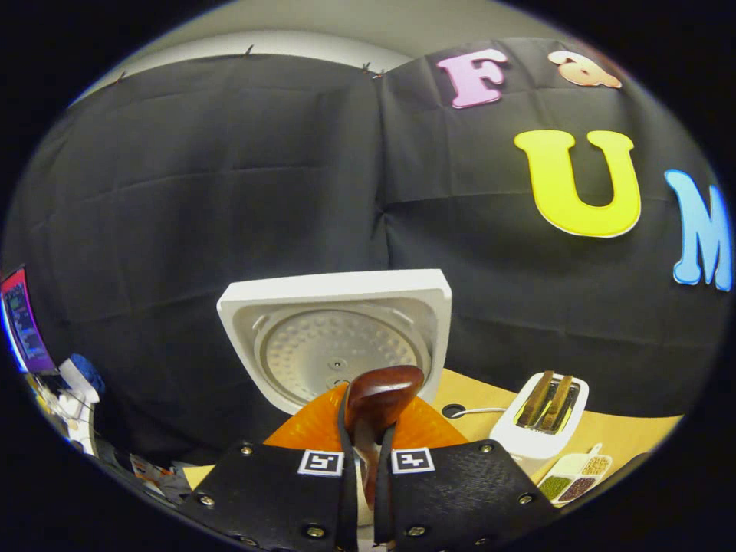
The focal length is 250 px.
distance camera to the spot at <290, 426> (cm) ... 8
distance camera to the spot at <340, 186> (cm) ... 77
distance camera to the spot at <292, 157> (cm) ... 70
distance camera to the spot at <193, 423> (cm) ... 63
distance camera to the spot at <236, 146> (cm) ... 59
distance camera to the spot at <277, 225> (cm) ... 74
